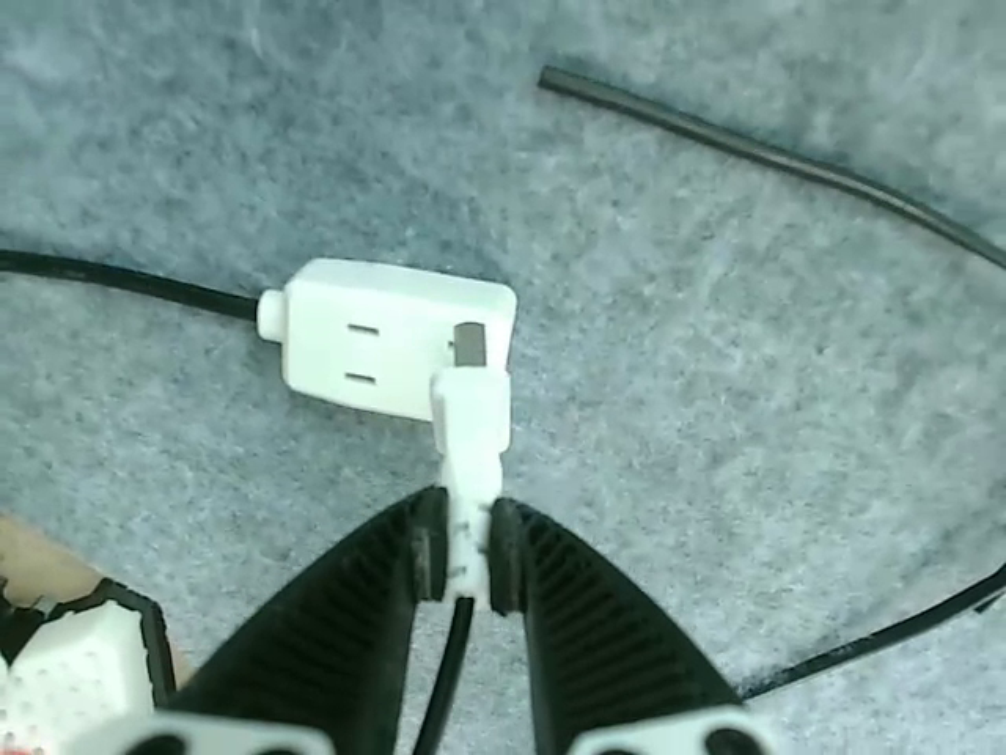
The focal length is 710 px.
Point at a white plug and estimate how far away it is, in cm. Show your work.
Location: (365, 329)
Edges: (258, 317), (506, 360)
Apparent size = sqrt((506 - 258)**2 + (360 - 317)**2) = 252 px
Real size ~ 5.6 cm
Distance = focal length * real size / apparent size = 710 * 5.6 / 252 = 15.8 cm
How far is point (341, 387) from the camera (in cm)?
15.6
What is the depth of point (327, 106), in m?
0.145
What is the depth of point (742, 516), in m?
0.195
